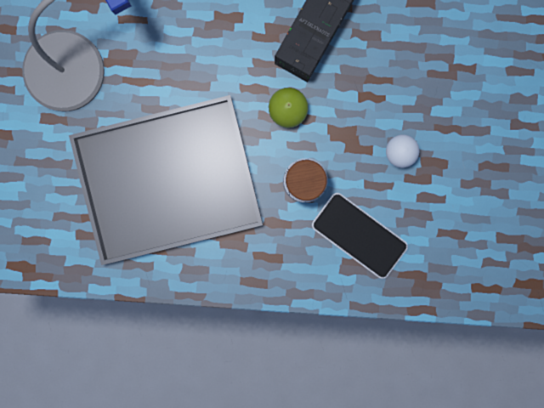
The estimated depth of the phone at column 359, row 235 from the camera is 115.0 cm.
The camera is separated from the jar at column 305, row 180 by 104.9 cm.
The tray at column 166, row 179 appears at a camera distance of 115.5 cm.
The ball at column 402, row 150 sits 110.2 cm from the camera.
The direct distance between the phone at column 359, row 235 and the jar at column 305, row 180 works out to 16.8 cm.
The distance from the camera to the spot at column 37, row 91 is 113.8 cm.
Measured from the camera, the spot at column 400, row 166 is 112.0 cm away.
